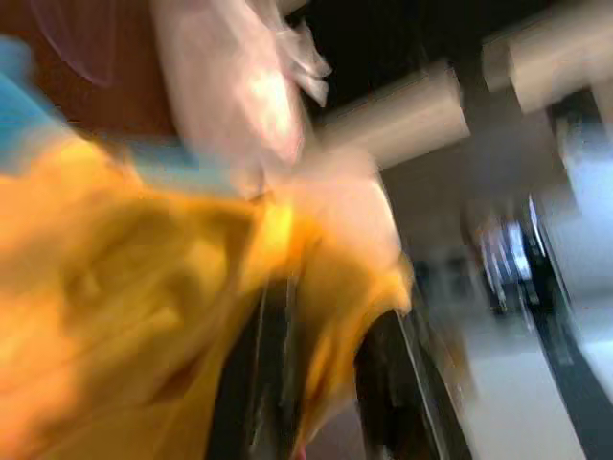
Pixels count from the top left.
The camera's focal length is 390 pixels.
distance from camera to the fabric at pixel (144, 315)? Tell me briefly. Answer: 112 mm or so.
For the point at (348, 373) and the point at (232, 80), which is farther from the camera? Answer in a sentence. Answer: The point at (232, 80) is further.
Of the point at (158, 278) and the point at (290, 295), is the latter farther from the camera? Reply YES or NO. Answer: NO
Depth ordering question: the point at (246, 380) in front of the point at (269, 261) relative to the camera? Reply YES or NO. Answer: YES
Work out how far the point at (334, 293) is from the camera's viewpoint. Tell me briefly. Answer: Maybe 84 mm.
What's the straight distance from the point at (269, 261) over to the fabric at pixel (144, 315)? Answer in a sentence. Answer: It comes to 44 mm.
